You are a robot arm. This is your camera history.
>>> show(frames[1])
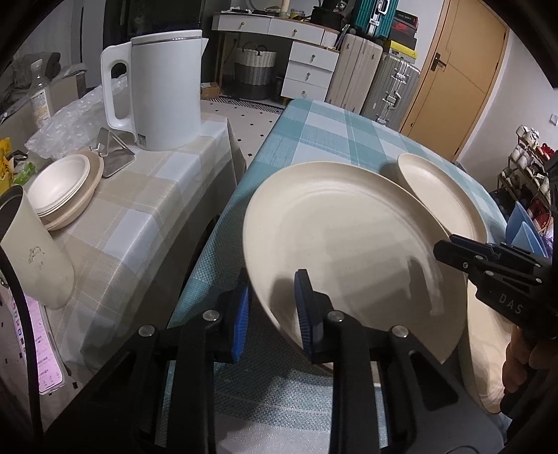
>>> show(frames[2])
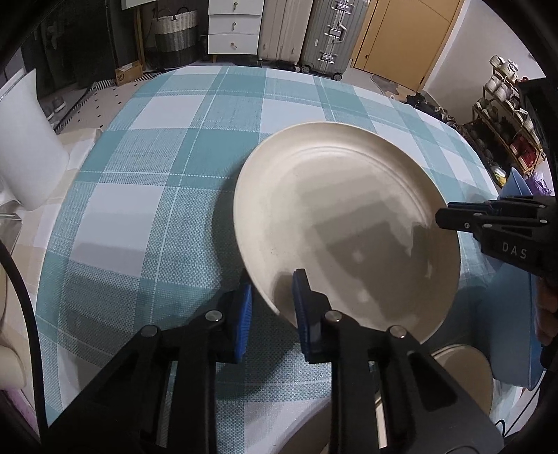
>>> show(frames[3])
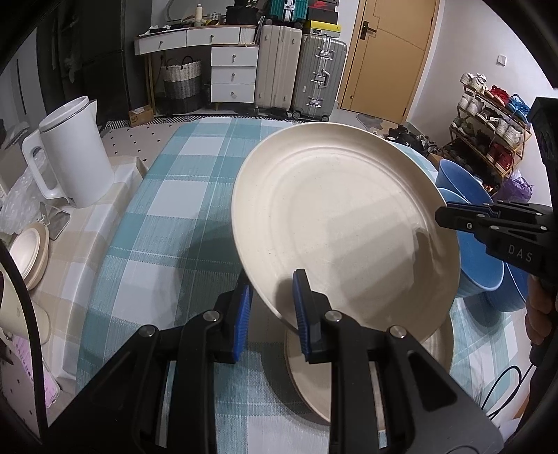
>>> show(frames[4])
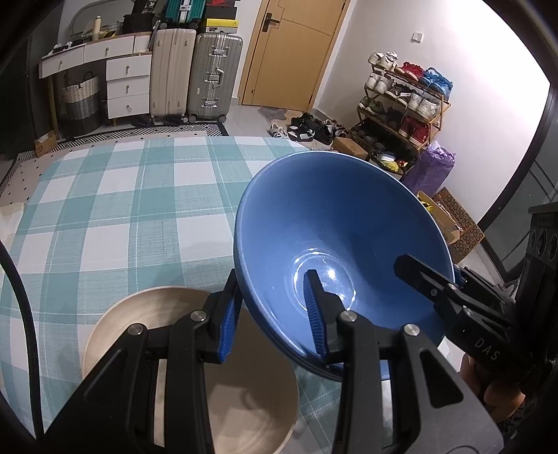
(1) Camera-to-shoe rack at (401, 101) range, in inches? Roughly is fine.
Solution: Approx. 54 inches.
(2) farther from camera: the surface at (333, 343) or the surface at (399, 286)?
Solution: The surface at (399, 286).
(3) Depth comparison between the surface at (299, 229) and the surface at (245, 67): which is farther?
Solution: The surface at (245, 67).
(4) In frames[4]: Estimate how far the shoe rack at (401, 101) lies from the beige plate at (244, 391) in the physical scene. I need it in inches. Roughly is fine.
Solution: Approx. 79 inches.
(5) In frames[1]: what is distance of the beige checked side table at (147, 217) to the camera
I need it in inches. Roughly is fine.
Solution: Approx. 11 inches.
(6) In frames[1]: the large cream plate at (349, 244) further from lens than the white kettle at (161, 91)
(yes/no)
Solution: No.
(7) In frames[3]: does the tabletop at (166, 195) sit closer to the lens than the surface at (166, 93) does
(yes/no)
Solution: Yes.
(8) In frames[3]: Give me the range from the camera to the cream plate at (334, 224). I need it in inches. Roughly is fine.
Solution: Approx. 7 inches.
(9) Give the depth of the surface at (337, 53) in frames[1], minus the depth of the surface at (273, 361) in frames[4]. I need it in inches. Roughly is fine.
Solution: 47 inches.
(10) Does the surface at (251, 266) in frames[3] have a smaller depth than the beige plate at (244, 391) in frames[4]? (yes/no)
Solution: Yes.
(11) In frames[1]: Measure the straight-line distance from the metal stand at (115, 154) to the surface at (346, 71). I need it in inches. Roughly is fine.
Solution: Approx. 75 inches.
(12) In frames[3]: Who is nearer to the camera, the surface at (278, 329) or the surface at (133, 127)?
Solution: The surface at (278, 329).
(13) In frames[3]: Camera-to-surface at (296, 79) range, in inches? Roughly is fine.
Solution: Approx. 66 inches.
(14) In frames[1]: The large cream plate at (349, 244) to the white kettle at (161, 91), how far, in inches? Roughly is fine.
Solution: Approx. 16 inches.
